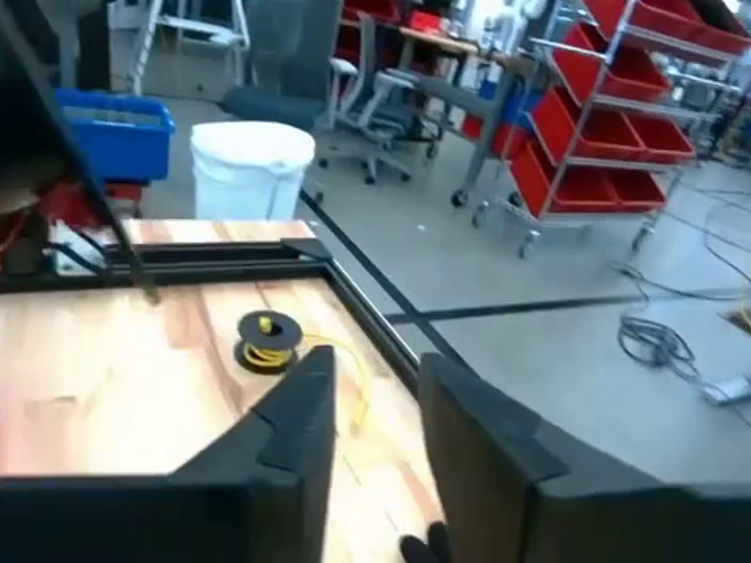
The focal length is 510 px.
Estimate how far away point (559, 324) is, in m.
2.319
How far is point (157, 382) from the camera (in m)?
0.476
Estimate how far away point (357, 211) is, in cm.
303.8
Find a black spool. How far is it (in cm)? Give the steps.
Pixel: (279, 341)
Opposite edges: (262, 374), (273, 311)
Size in the image = √((273 − 262)² + (374 − 311)²) = 64 px
Actual size ≈ 6.8 cm
Depth = focal length × actual size / size in the image = 510 × 6.8 / 64 = 54.2 cm
